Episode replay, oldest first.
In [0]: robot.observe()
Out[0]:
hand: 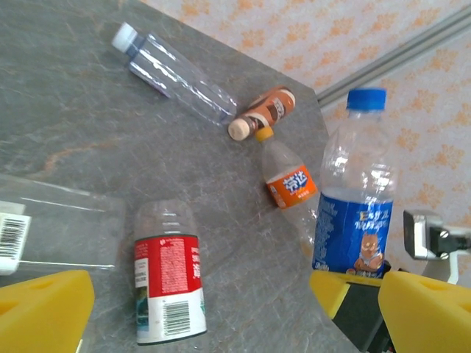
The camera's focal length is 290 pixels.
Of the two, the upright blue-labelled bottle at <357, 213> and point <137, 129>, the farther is point <137, 129>.
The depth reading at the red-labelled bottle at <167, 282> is 258 mm.
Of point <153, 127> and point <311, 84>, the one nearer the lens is point <153, 127>.
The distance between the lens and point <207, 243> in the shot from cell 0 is 372 mm.
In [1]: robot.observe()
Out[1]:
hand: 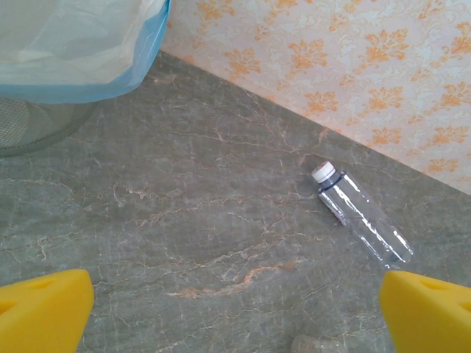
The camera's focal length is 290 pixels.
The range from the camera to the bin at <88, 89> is 195 mm.
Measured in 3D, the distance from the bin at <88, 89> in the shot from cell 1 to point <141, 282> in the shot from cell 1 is 204 mm.
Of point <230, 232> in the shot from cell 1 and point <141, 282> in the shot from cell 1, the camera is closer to point <141, 282> in the shot from cell 1.
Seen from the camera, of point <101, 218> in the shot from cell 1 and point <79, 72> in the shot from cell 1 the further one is point <101, 218> in the shot from cell 1.
